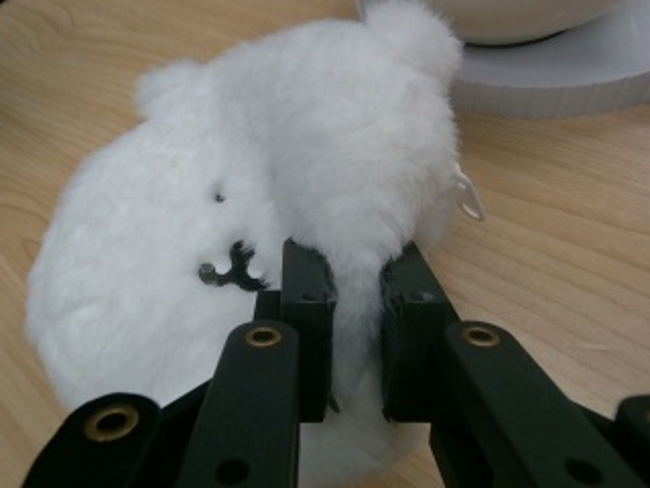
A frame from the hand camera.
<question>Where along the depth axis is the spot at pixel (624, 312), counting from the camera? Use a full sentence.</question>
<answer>In this image, the depth of the spot at pixel (624, 312) is roughly 134 millimeters.</answer>
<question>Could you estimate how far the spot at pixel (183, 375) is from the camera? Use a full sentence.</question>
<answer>The camera is separated from the spot at pixel (183, 375) by 101 millimeters.</answer>
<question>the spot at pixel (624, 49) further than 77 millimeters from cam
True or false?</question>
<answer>true</answer>
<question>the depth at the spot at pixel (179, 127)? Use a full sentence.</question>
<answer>From the viewpoint of this photo, the spot at pixel (179, 127) is 146 millimeters away.</answer>
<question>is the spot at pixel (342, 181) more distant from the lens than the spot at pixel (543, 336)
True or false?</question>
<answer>false</answer>
